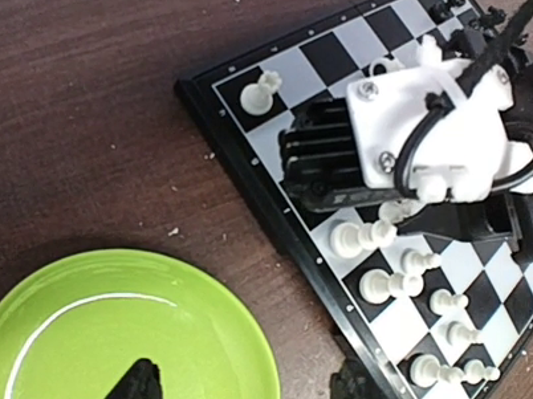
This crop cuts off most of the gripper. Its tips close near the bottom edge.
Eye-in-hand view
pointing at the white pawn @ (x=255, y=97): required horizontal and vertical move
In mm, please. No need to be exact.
4 mm right, 13 mm up
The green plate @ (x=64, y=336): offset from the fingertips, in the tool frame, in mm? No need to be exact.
88 mm left, 74 mm down, 73 mm forward
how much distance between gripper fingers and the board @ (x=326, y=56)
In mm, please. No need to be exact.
219 mm
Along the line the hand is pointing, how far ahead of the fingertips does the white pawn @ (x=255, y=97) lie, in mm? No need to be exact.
169 mm
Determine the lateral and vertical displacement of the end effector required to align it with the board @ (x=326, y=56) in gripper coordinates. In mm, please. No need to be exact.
49 mm right, 27 mm up
